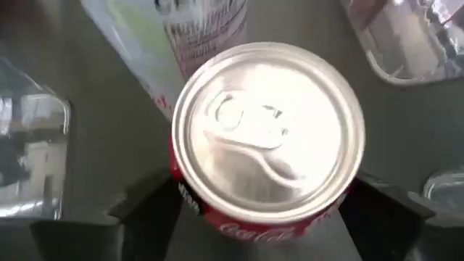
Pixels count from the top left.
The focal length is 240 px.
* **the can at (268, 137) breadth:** 6cm
